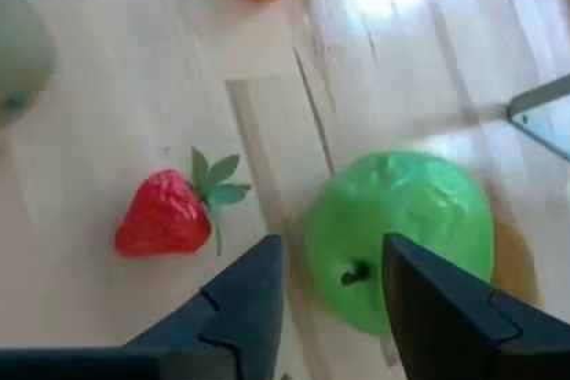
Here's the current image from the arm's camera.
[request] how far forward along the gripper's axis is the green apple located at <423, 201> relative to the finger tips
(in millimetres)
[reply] 49 millimetres.
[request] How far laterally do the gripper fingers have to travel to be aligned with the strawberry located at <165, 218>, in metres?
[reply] Left: 0.056 metres.
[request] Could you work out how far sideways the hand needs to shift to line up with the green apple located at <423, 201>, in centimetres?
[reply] Right: 3.2 centimetres.
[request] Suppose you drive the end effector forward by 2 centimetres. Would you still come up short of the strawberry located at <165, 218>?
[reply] Yes.
